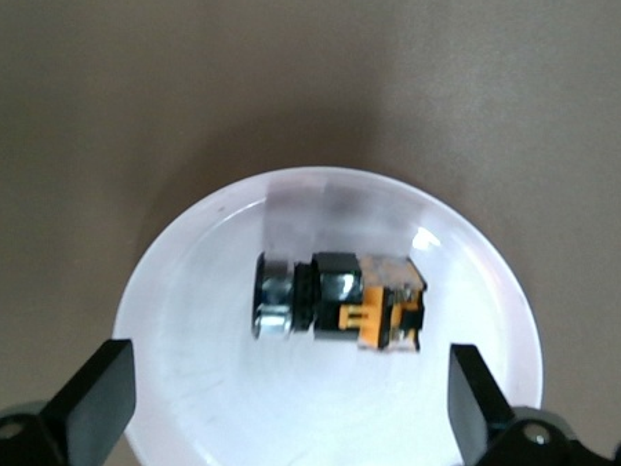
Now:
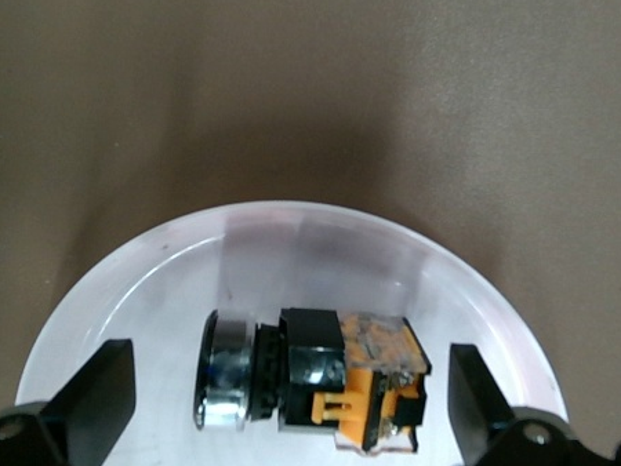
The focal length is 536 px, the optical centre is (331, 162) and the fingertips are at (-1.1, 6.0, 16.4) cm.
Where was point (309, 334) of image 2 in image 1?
[335, 267]
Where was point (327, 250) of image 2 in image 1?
[347, 205]
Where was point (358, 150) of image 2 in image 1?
[366, 127]
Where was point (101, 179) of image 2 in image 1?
[161, 160]
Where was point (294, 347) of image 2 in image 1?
[324, 274]
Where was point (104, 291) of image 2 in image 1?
[175, 247]
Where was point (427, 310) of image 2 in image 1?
[425, 250]
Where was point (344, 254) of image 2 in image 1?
[360, 208]
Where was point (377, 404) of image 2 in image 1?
[387, 314]
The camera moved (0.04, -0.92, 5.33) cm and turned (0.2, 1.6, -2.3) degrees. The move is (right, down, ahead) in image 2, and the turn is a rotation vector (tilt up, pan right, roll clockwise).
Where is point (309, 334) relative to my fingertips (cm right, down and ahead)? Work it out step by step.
In image 1: (335, 267)
Lens distortion: small
Corrected for the turn = (335, 267) rotated by (-0.2, -1.6, 2.3) degrees = (316, 269)
Parallax in y = 269 − 334 = -65 px
Pixels from centre = 269 − 162 = 107 px
Depth = (focal length × move down − pixels from centre × move ahead) / parallax = (536 × (-0.92) − 107 × 5.33) / (-65) = (-493.12 − 570.31) / (-65) = -1063.43 / (-65) = 16.4 cm
Right of the camera = (x − centre x) × depth / focal length = (309 − 331) × 16.4 / 536 = -0.7 cm
Down from the camera = (y − centre y) × depth / focal length = (334 − 162) × 16.4 / 536 = 5.3 cm
Offset = (right, down, depth) − fingertips = (-0.7, 5.3, 16.4) − (-1.1, 6.0, 16.4) = (0.4, -0.7, 0.0) cm
If I closed now, would that point be between the fingertips? yes
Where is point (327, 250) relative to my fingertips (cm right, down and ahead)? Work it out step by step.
In image 1: (347, 205)
Lens distortion: small
Corrected for the turn = (347, 205) rotated by (-0.2, -1.6, 2.3) degrees = (330, 207)
Parallax in y = 207 − 250 = -43 px
Pixels from centre = 207 − 162 = 45 px
Depth = (focal length × move down − pixels from centre × move ahead) / parallax = (536 × (-0.92) − 45 × 5.33) / (-43) = (-493.12 − 239.85) / (-43) = -732.97 / (-43) = 17.0 cm
Right of the camera = (x − centre x) × depth / focal length = (327 − 331) × 17.0 / 536 = -0.1 cm
Down from the camera = (y − centre y) × depth / focal length = (250 − 162) × 17.0 / 536 = 2.8 cm
Offset = (right, down, depth) − fingertips = (-0.1, 2.8, 17.0) − (-1.1, 6.0, 16.4) = (1.0, -3.2, 0.6) cm
If I closed now, would that point be between the fingertips? no
